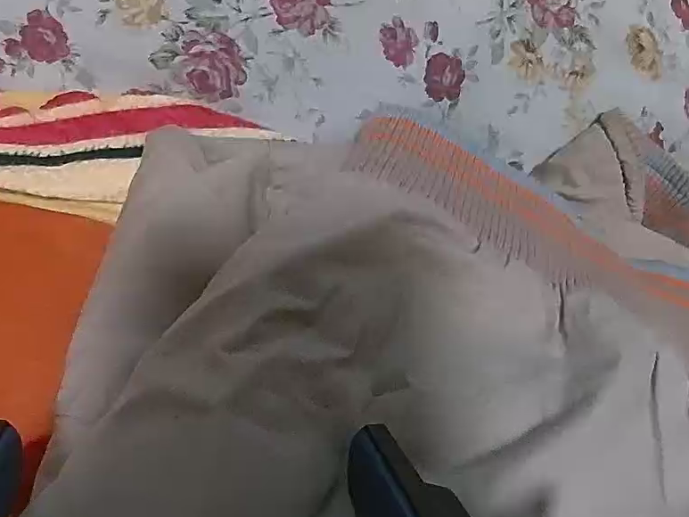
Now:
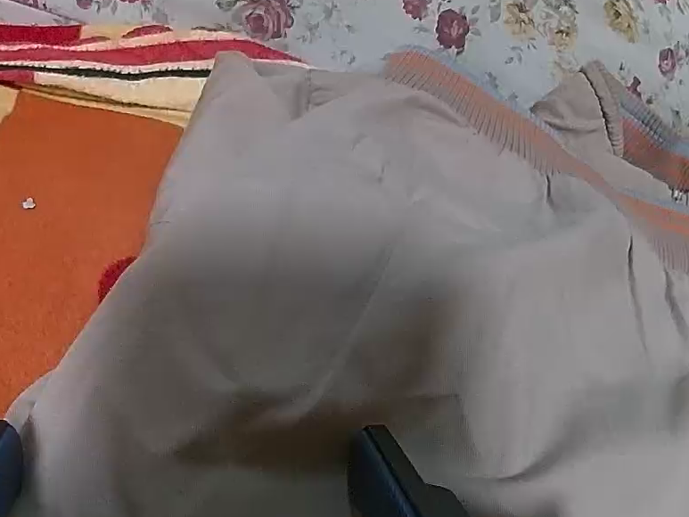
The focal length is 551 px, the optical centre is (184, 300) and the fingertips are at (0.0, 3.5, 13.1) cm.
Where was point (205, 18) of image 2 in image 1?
[138, 78]
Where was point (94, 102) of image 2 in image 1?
[10, 197]
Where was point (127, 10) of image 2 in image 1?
[46, 72]
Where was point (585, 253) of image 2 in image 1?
[604, 391]
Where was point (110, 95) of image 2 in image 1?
[25, 188]
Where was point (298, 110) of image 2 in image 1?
[252, 196]
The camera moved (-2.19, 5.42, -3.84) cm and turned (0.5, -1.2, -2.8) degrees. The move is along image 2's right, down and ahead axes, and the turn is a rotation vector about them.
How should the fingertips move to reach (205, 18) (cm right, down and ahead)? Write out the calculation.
In image 1: (138, 78)
Lens distortion: too large to triangulate
Estimated depth ≈ 26.1 cm
Right of the camera ≈ 1.1 cm
Down from the camera ≈ -14.8 cm
From the fingertips = (right, down, depth) - fingertips = (1.1, -14.8, 26.1) - (0.0, 3.5, 13.1) = (1.1, -18.3, 13.0) cm
Between the fingers? no
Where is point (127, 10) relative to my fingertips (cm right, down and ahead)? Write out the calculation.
In image 1: (46, 72)
Lens distortion: too large to triangulate
Estimated depth ≈ 26.8 cm
Right of the camera ≈ -3.1 cm
Down from the camera ≈ -15.8 cm
From the fingertips = (right, down, depth) - fingertips = (-3.1, -15.8, 26.8) - (0.0, 3.5, 13.1) = (-3.1, -19.3, 13.7) cm
Between the fingers? no
